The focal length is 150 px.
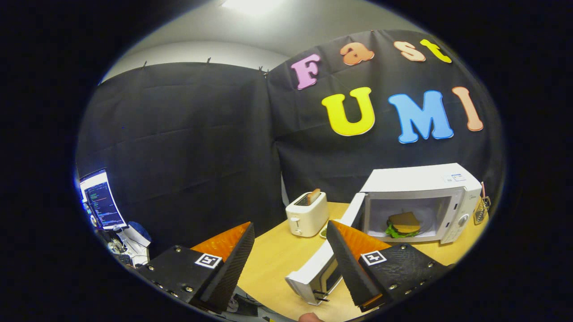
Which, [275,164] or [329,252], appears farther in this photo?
[275,164]

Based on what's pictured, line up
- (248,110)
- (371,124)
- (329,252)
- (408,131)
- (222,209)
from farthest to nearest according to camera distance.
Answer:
(248,110) > (222,209) > (371,124) > (408,131) > (329,252)

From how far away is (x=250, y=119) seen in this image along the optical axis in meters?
1.007

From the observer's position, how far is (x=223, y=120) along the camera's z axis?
864 millimetres

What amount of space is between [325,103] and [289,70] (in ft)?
1.778

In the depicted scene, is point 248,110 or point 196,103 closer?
point 196,103

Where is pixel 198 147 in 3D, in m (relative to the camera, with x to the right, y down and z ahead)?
(-0.548, -0.129, 0.746)

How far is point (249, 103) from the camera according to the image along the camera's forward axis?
1006 millimetres

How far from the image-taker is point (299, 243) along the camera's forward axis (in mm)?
526

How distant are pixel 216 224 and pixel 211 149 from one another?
1.766 feet

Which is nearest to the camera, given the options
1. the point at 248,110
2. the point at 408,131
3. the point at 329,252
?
the point at 329,252

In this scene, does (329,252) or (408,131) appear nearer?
(329,252)

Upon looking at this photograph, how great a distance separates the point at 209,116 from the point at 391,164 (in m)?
1.140

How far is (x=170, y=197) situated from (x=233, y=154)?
0.518m

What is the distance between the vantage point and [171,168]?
24.44 inches

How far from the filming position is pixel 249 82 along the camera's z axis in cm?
100.6

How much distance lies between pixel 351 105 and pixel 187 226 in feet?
4.233

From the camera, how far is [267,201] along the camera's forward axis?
105.4 cm

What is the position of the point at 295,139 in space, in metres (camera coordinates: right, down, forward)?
(0.035, -0.232, 1.086)

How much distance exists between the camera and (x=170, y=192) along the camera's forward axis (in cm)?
59.9

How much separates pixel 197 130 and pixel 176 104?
0.267 metres

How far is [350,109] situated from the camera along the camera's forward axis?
77.6 cm

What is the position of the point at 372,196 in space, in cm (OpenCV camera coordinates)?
(23.7, 9.7, 36.9)
